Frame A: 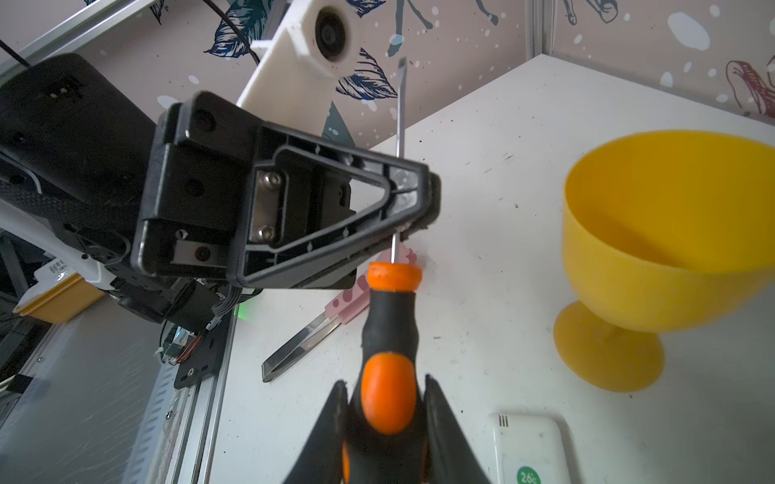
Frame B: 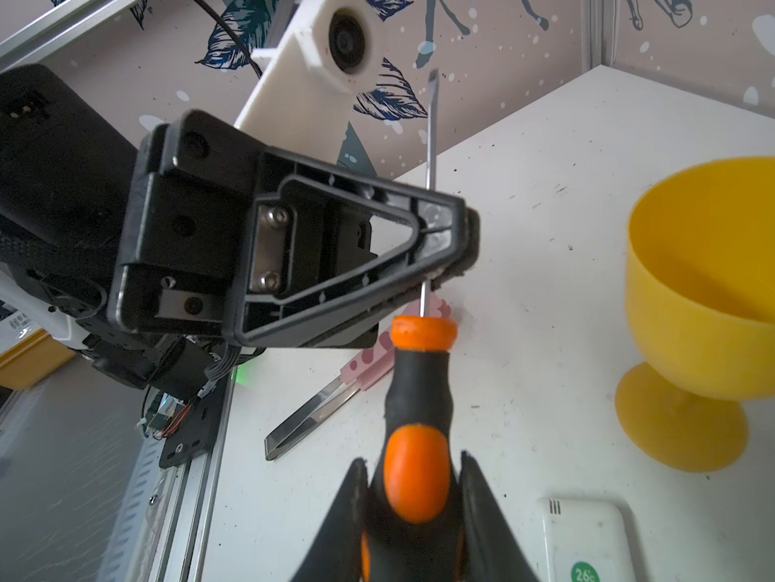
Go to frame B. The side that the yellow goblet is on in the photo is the right.
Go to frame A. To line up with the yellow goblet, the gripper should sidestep right.
